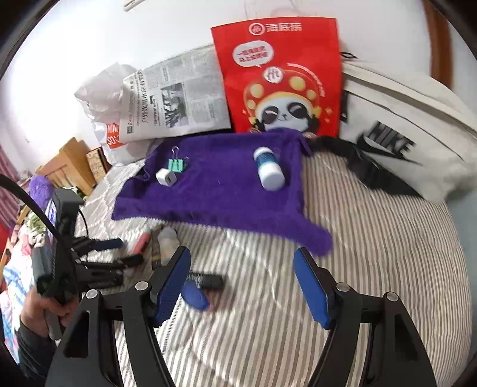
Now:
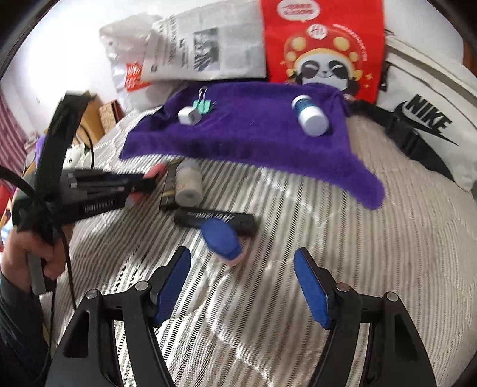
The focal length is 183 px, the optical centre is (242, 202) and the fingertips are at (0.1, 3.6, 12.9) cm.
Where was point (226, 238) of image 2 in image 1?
[199, 297]
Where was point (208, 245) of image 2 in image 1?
[186, 302]
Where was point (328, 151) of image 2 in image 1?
[277, 215]
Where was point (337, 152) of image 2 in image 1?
[284, 216]
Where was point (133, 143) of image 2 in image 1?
[121, 208]
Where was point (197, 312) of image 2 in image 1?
[186, 345]
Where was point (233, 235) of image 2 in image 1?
[205, 294]
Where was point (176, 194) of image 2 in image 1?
[161, 261]
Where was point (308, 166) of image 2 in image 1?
[262, 227]
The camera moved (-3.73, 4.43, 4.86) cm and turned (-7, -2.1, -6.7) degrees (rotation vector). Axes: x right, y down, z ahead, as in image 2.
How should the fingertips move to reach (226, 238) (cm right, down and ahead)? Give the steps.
Same point in image 1: (199, 297)
Lens distortion: too large to triangulate
Depth: about 12.6 cm
Right of the camera = (x - centre x) * depth / focal length = (226 - 242) * 12.6 / 183 = -1.1 cm
Down from the camera = (y - centre y) * depth / focal length = (238 - 202) * 12.6 / 183 = 2.5 cm
Offset = (right, down, depth) - fingertips = (-1.1, 2.5, 12.6) - (0.1, 3.6, 12.9) = (-1.2, -1.1, -0.3) cm
Between the fingers? maybe
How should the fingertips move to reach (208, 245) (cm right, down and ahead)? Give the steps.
Same point in image 1: (186, 302)
Lens distortion: too large to triangulate
Depth: about 12.6 cm
Right of the camera: about -2.4 cm
Down from the camera: about 3.1 cm
Offset = (right, down, depth) - fingertips = (-2.4, 3.1, 12.6) - (0.1, 3.6, 12.9) = (-2.5, -0.5, -0.3) cm
Between the fingers? maybe
